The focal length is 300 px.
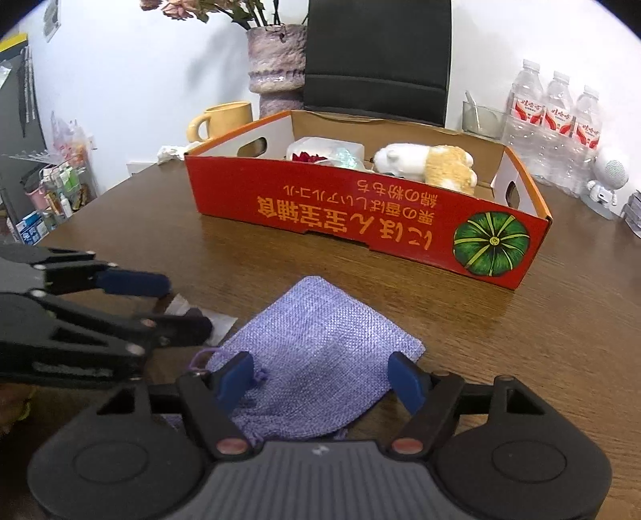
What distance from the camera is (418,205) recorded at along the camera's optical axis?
20.0 centimetres

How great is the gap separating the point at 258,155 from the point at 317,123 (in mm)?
113

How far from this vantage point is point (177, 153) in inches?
18.05

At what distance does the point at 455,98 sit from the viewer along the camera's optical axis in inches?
17.82

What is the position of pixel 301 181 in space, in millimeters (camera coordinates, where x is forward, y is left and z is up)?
(226, 17, 84)

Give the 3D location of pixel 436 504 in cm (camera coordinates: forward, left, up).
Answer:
(3.8, -1.9, -3.7)

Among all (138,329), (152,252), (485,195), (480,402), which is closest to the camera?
(480,402)

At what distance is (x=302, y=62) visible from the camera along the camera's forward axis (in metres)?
0.462

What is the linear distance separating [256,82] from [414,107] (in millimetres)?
312

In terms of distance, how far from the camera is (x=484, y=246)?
198mm

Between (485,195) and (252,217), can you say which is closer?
(252,217)

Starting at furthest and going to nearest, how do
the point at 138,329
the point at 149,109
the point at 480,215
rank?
the point at 149,109, the point at 480,215, the point at 138,329

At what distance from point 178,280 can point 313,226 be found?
0.409 ft

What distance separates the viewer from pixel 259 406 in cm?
13.9

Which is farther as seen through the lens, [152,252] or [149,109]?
[149,109]

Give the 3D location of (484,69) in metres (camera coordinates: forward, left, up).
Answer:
(0.385, -0.306, 0.410)

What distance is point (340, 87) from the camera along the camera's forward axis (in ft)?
1.440

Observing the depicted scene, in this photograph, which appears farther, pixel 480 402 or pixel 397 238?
pixel 397 238

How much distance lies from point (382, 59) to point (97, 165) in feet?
5.159

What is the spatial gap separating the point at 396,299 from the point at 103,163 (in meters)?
1.645

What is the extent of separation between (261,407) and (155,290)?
125 millimetres

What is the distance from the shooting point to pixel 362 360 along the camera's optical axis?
0.537ft

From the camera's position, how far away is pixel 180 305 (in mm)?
205
